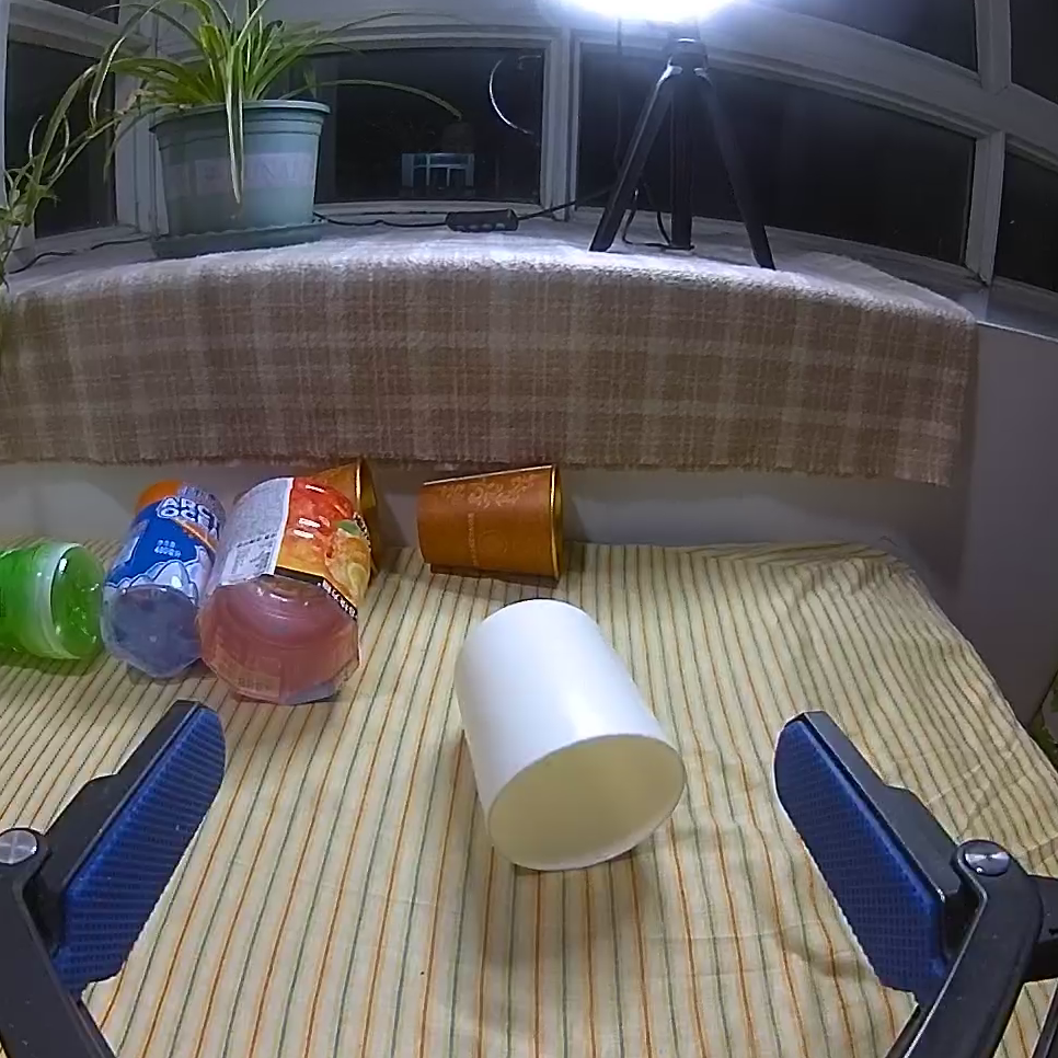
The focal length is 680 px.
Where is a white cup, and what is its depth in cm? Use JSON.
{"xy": [563, 733], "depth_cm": 21.3}
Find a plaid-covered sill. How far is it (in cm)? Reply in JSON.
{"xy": [402, 346], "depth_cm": 39.8}
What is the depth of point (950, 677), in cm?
32.3
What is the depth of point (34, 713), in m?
0.286
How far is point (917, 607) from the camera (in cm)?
38.4
